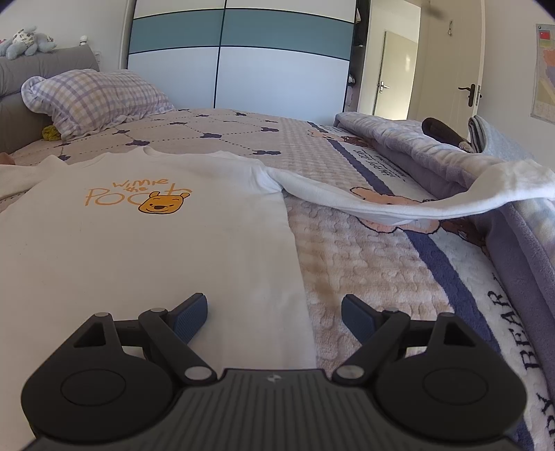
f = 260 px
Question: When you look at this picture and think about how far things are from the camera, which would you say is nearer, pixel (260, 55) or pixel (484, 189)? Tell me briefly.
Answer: It looks like pixel (484, 189) is nearer.

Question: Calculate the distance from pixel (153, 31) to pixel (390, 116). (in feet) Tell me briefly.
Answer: My estimate is 10.4 ft.

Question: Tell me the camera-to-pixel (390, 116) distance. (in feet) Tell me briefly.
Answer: Somewhere near 10.3 ft.

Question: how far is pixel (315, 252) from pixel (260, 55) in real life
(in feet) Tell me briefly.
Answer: Approximately 5.6 ft.

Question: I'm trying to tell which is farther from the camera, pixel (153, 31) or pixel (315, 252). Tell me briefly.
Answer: Pixel (153, 31) is farther.

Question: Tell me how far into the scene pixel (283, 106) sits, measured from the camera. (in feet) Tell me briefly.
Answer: It's about 5.2 ft away.

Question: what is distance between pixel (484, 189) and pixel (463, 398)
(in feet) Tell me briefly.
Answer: Around 0.8 ft, point to point.

